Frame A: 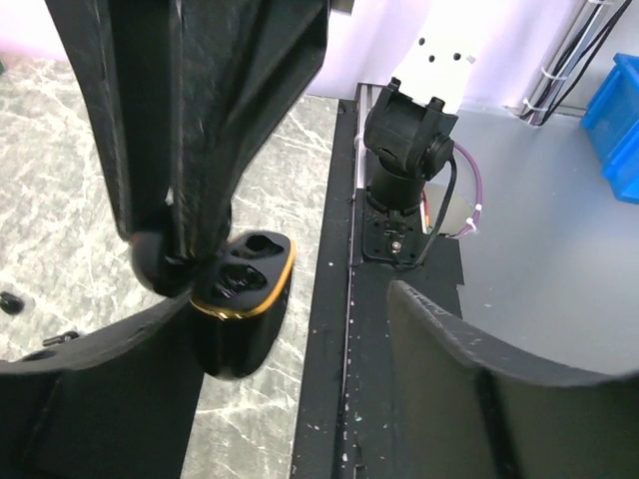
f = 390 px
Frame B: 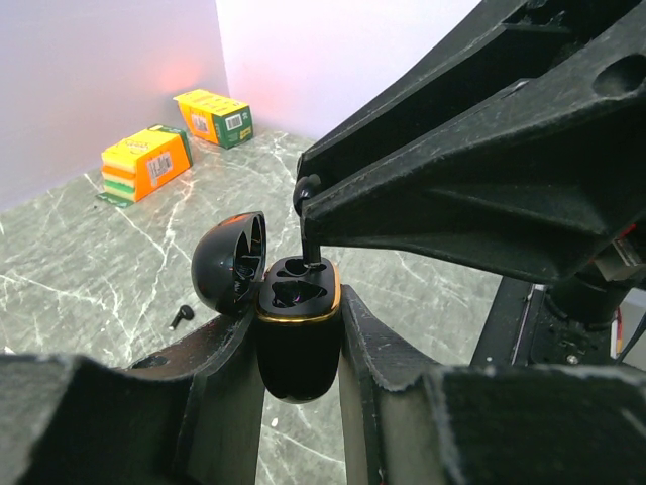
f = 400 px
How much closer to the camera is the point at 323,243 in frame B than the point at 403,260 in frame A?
310 millimeters
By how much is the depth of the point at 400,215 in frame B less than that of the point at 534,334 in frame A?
281 millimeters
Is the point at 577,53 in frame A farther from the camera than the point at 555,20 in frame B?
Yes
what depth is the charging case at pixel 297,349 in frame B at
Approx. 111 millimeters
